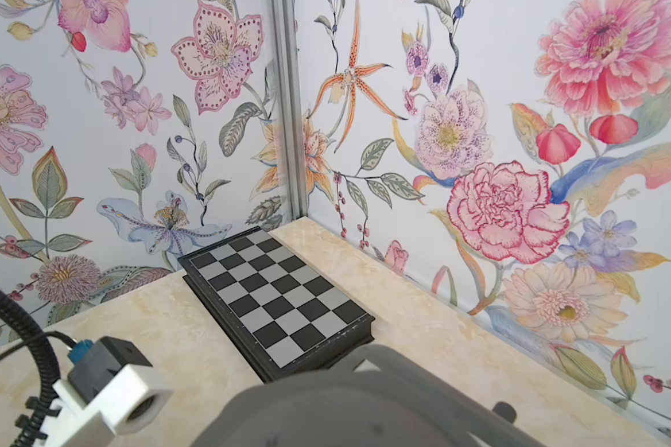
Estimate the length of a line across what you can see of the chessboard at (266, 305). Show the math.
Actual size ≈ 16.9 cm
Endpoints: (228, 335), (314, 269)
Size in pixels = √((314 − 228)² + (335 − 269)²) = 108 px
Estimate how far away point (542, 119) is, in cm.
42.1
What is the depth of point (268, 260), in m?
0.65
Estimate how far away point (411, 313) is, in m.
0.59
